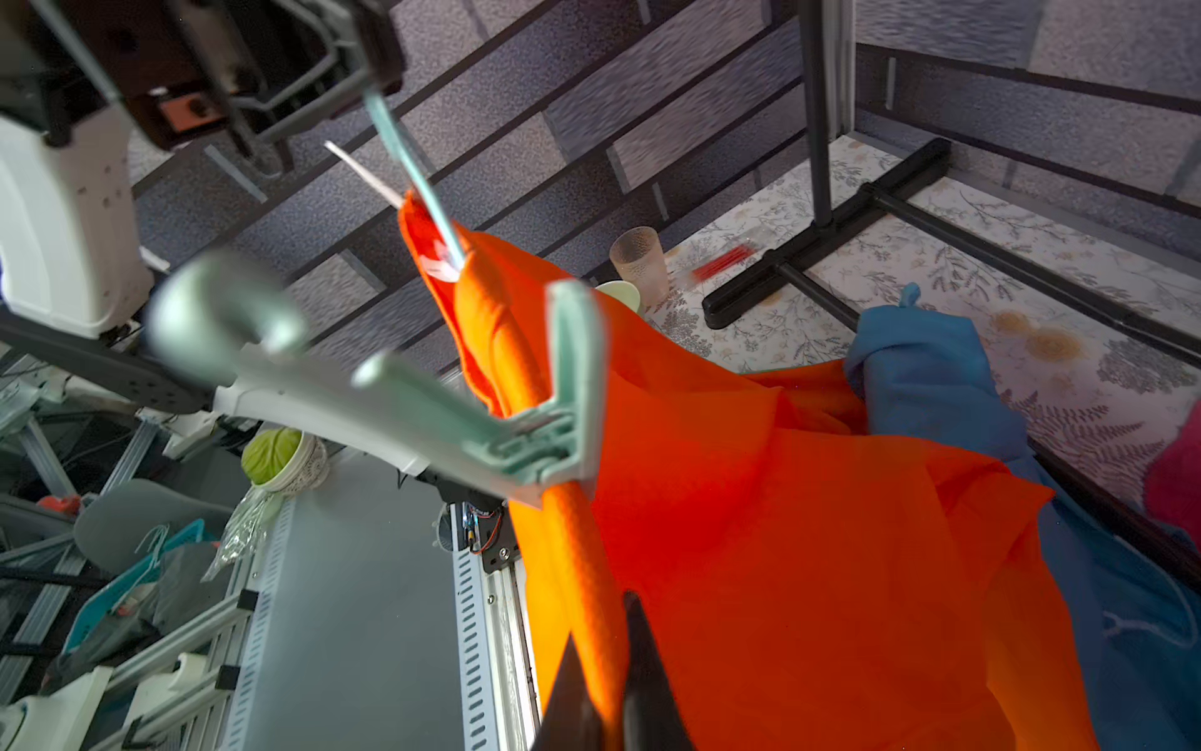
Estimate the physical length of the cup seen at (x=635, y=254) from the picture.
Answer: 11.4cm
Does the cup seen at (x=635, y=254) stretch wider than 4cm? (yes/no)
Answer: yes
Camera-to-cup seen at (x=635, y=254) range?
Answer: 67.6cm
